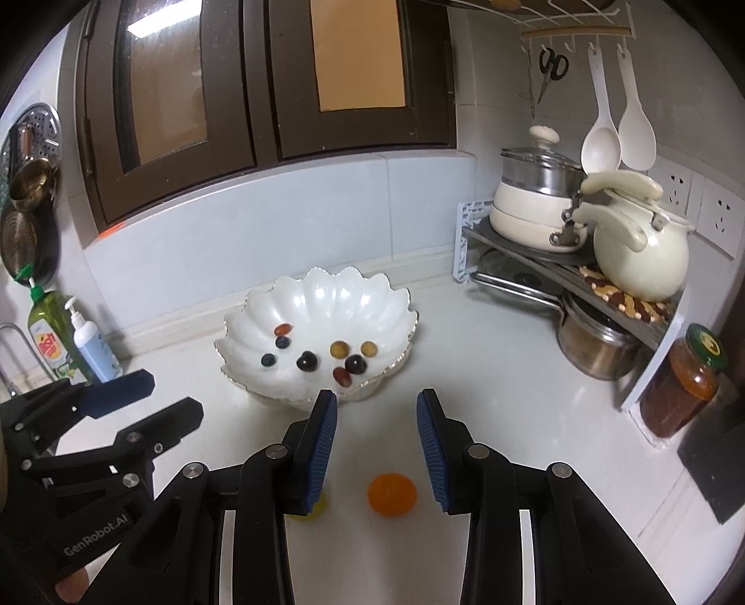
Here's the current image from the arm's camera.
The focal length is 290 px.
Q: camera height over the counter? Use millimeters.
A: 294 millimeters
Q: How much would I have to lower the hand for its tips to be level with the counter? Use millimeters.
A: 186 millimeters
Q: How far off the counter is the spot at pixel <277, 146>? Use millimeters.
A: 294 millimeters
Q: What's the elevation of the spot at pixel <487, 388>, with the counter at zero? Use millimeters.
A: 0 millimeters
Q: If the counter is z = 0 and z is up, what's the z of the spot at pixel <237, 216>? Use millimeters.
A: 196 millimeters
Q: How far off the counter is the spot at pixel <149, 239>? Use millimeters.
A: 208 millimeters
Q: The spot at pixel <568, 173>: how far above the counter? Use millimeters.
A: 259 millimeters
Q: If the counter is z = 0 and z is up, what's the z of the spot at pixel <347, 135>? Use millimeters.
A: 295 millimeters
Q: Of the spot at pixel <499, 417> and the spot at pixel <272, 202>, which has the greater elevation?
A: the spot at pixel <272, 202>
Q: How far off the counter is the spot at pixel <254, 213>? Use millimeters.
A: 193 millimeters
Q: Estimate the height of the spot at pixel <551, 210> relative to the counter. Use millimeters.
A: 199 millimeters
